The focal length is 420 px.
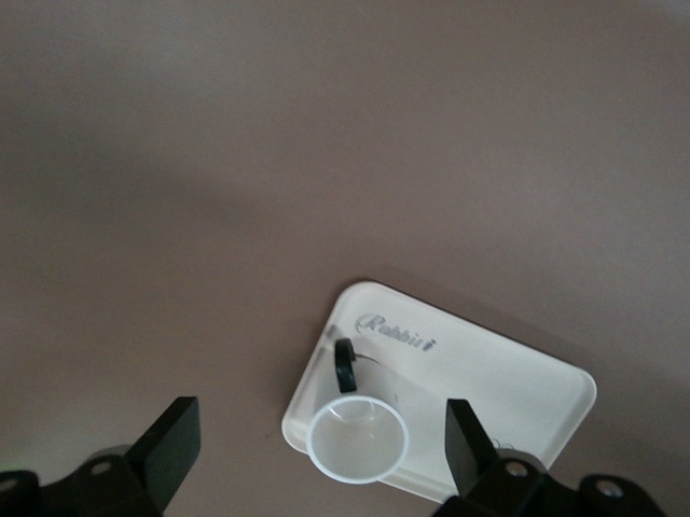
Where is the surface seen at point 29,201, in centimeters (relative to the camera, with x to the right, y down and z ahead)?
(-31.9, -6.1, 41.4)

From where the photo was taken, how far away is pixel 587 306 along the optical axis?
0.44 meters

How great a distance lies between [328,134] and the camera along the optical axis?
1.301ft

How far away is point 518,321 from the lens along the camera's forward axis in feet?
1.46

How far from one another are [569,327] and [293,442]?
0.33 m

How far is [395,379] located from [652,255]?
29.7 centimetres

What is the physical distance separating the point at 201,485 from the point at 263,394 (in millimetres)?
150

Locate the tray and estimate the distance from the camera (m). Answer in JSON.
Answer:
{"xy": [508, 377], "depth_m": 0.461}

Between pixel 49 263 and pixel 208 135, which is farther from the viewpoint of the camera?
pixel 49 263

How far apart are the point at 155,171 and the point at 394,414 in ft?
1.06

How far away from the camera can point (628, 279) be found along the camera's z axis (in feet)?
1.42

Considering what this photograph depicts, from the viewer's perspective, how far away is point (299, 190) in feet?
1.35

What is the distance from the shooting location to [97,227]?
1.380 ft

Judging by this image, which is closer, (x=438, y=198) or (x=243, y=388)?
(x=438, y=198)

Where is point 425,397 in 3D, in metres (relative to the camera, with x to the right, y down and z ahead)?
(0.086, 0.152, 0.469)

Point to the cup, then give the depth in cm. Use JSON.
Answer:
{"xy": [358, 436], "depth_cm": 46.8}

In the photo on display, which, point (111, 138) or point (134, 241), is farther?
point (134, 241)

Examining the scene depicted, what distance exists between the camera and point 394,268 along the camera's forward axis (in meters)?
0.43

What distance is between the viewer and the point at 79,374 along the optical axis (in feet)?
1.52
